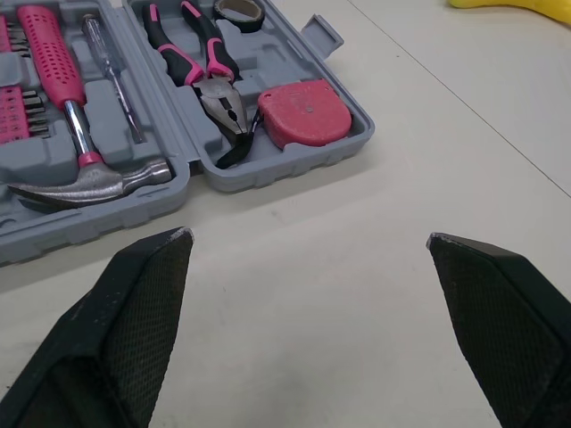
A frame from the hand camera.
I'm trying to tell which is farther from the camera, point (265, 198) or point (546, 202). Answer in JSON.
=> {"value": "point (546, 202)"}
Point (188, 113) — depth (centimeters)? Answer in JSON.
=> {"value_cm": 21.4}
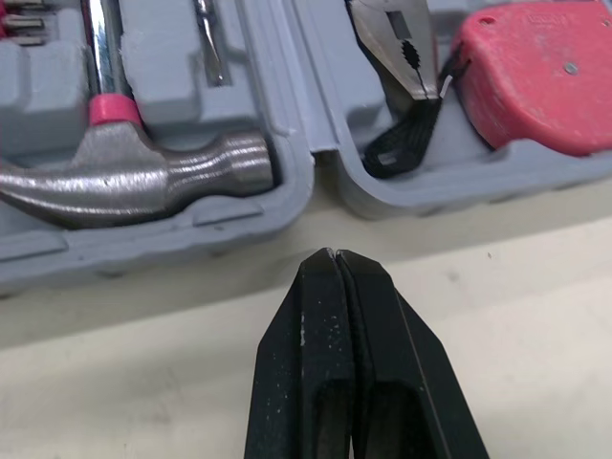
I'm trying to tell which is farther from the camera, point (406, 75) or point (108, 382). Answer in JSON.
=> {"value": "point (406, 75)"}
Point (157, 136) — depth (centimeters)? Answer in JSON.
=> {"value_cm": 10.0}
